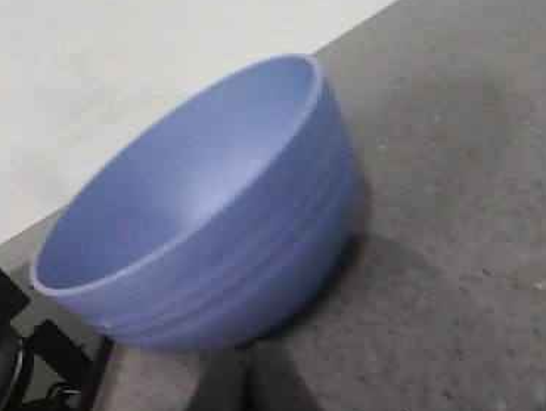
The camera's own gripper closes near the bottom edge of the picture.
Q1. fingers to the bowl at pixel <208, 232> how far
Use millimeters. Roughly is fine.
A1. 116

